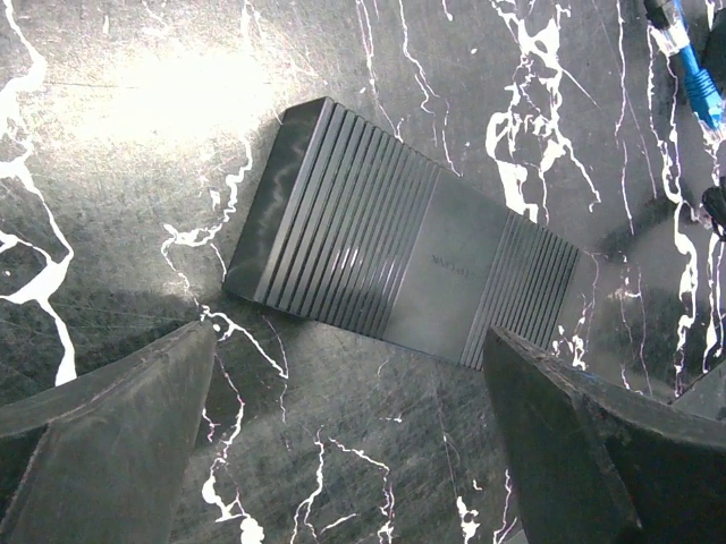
Input: Can you estimate how far point (20,356) is from the switch at pixel (405,266), in inches? A rough figure will do.
Output: Estimated: 5 inches.
Input: What's the spatial distance between point (233,503) and point (138,332), in inches? A rough figure will do.
Output: I'd say 3 inches.
Input: What is the depth value of the switch at pixel (405,266), in inches? A rough figure will do.
Output: Maybe 7 inches.
Input: What's farther from the viewpoint: point (233,503) or point (20,356)?
Output: Looks like point (233,503).
